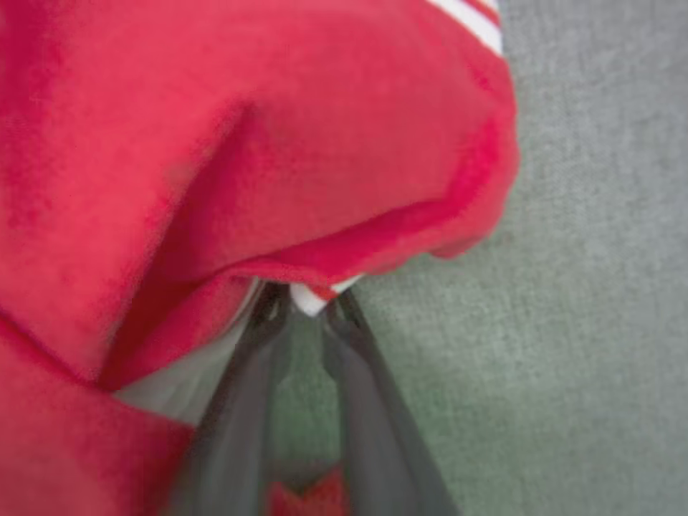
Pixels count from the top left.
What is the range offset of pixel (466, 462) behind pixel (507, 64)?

The depth of pixel (466, 462) exceeds that of pixel (507, 64) by 2.3 centimetres.

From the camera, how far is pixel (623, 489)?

The camera's distance to pixel (623, 489) comes out to 12.7 centimetres.

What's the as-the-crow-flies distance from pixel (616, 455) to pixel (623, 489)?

Pixel (616, 455) and pixel (623, 489) sit about 1.7 centimetres from each other.

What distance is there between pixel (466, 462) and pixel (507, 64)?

The Euclidean distance from pixel (466, 462) to pixel (507, 64) measures 11.2 centimetres.

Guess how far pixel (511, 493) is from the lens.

The distance between the lens and pixel (511, 493) is 11.7 centimetres.

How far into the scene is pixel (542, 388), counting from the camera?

The range from the camera to pixel (542, 388) is 11.0 centimetres.

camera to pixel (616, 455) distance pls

The camera depth at pixel (616, 455) is 12.3 centimetres.

